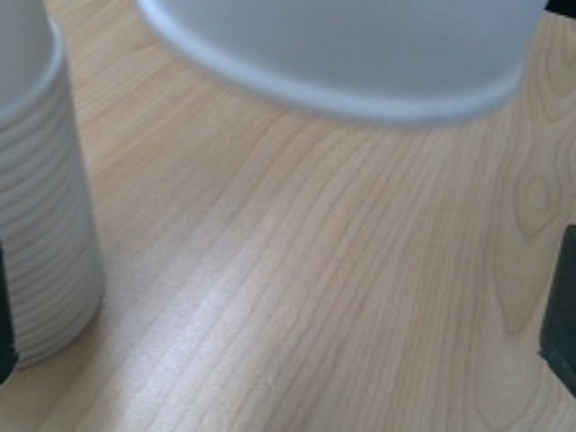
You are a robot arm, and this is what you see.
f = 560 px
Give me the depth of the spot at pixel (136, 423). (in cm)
Approximately 17.4 centimeters
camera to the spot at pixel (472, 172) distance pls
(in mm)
Approximately 286 millimeters
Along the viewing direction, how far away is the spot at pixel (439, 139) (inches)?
Approximately 11.9 inches
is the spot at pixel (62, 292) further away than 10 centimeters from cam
Yes
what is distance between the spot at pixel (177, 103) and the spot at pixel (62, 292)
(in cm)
Approximately 14.7 centimeters
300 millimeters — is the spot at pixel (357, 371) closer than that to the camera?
Yes
